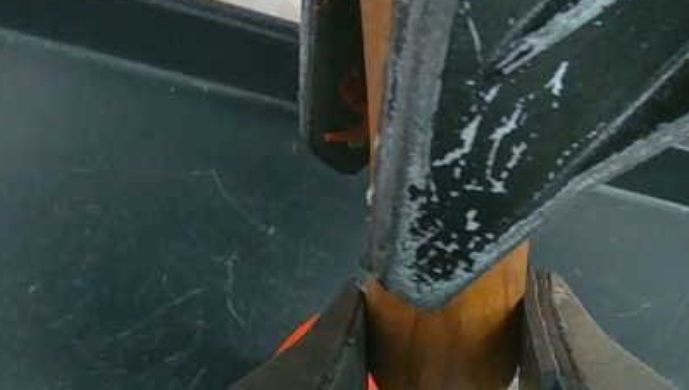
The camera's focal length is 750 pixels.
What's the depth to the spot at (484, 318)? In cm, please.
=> About 12.2 centimetres.
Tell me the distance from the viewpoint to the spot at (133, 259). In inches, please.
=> Looks like 8.6 inches.
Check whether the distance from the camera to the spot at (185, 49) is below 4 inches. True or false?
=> false
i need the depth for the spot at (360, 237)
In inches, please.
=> Estimated at 9.0 inches.
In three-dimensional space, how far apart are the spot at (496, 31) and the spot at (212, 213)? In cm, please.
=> Around 15.4 centimetres.
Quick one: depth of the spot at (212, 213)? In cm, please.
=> Somewhere near 22.5 centimetres.
